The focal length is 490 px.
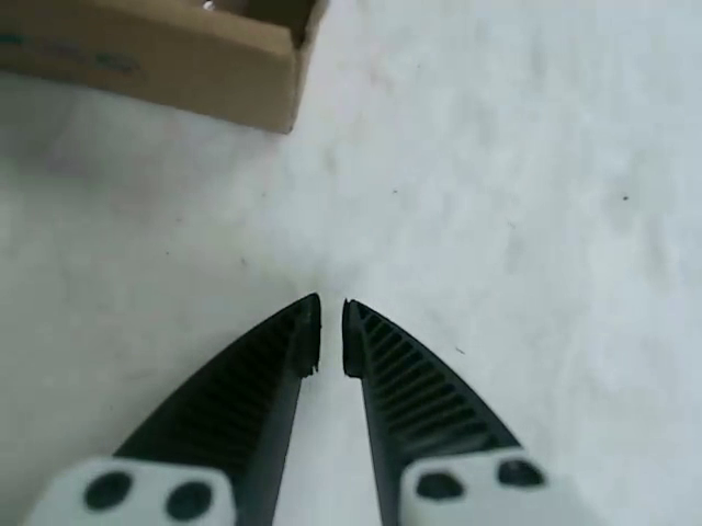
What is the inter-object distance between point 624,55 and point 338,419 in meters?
0.17

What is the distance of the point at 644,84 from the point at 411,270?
0.12m

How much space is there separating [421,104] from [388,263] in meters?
0.06

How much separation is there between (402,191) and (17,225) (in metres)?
0.12

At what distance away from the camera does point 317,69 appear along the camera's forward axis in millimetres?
168

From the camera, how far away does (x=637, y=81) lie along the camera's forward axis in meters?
0.19

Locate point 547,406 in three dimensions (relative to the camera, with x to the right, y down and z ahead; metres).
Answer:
(0.064, 0.049, 0.170)

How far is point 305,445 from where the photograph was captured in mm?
154

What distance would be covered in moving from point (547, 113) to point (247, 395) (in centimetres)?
14.7

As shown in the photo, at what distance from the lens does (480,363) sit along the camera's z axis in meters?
0.17

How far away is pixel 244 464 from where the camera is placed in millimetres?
84

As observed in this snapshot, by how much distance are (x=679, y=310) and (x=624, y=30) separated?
107 millimetres

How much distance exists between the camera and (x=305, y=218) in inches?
6.44

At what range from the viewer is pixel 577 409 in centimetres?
17.2

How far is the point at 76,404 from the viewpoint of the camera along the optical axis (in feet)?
0.48

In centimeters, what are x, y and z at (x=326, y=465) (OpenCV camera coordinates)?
(-1.1, 6.3, 15.5)

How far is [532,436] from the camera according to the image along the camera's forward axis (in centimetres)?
16.8

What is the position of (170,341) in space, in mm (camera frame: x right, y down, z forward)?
(-59, 24, 153)
